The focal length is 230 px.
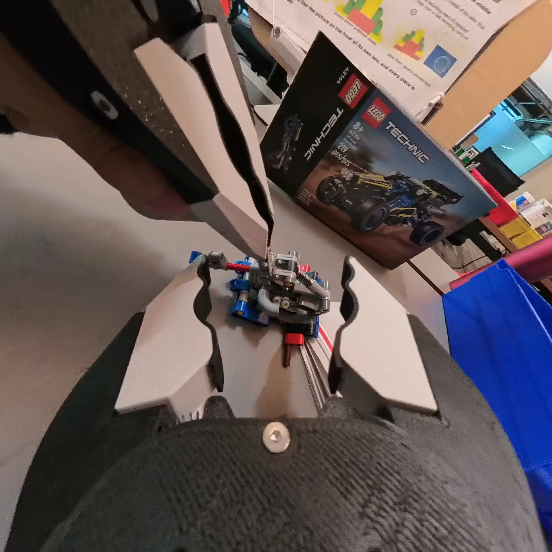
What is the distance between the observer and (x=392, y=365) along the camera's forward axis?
0.225 ft

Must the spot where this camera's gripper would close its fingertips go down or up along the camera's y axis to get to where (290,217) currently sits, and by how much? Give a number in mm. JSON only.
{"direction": "up", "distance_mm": 59}

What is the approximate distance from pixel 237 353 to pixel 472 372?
0.976ft

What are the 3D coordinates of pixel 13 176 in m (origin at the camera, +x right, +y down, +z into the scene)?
(-0.161, -0.061, 0.142)

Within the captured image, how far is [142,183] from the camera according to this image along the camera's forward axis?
0.277 ft

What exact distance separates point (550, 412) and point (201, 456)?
0.30 meters

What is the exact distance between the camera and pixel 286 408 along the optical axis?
15.8 cm

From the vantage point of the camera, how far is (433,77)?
296 millimetres

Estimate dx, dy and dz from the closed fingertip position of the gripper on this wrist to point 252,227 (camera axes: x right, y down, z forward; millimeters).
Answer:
(-12, -9, -40)

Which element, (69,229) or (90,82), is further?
(69,229)

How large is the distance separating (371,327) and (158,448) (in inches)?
2.73

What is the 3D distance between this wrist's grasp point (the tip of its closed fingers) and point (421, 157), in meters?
0.21

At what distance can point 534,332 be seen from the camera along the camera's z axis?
250 millimetres

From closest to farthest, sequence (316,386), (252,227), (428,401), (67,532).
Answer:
(67,532)
(428,401)
(252,227)
(316,386)

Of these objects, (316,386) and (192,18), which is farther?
(316,386)

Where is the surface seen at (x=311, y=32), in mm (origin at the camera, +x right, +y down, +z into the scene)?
(46, -322, 306)

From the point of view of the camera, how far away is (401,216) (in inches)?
11.53

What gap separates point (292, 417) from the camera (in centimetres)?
15.7

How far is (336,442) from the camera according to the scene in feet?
0.16

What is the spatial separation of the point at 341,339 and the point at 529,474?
258 millimetres

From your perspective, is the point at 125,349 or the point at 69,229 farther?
the point at 69,229

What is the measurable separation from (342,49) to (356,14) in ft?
0.13

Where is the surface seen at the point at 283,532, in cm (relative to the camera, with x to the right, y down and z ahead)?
(0.1, 4.2, 3.8)

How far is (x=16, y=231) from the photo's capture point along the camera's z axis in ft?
0.42

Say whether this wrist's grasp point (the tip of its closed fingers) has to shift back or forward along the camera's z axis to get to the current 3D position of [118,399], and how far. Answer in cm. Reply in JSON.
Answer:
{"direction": "back", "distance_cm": 9.3}

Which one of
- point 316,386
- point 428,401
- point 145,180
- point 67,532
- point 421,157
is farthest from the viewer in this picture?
point 421,157

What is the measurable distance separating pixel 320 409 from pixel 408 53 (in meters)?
0.42
